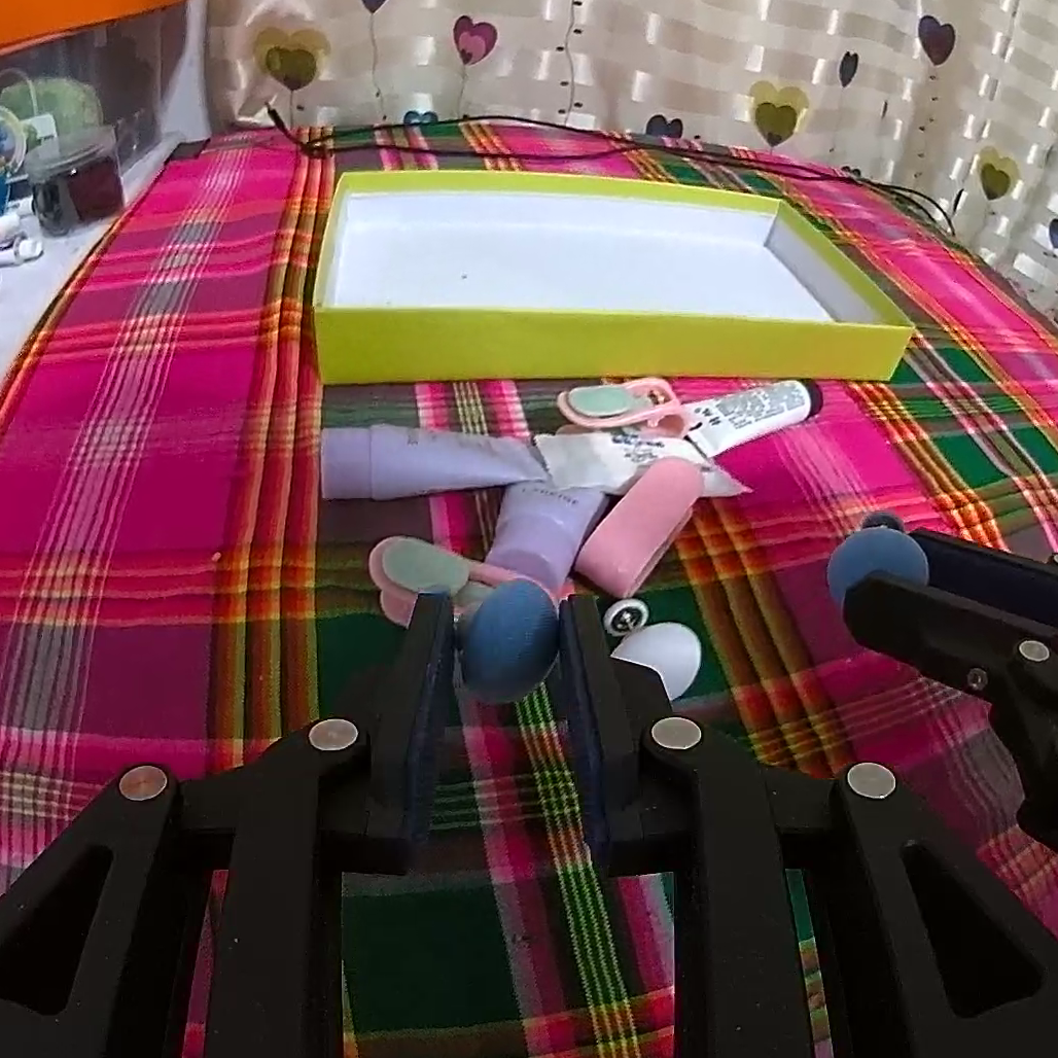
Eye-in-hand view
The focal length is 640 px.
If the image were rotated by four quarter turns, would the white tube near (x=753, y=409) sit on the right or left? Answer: Right
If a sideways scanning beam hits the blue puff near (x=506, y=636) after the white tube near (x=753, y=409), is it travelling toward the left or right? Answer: Left
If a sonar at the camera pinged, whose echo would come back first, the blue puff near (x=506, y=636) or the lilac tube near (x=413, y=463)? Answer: The blue puff
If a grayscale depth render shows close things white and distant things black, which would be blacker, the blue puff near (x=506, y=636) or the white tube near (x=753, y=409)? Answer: The white tube
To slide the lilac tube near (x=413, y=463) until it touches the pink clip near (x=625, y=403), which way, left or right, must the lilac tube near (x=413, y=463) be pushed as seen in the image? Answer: Right
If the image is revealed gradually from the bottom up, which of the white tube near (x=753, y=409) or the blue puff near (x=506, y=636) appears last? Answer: The white tube
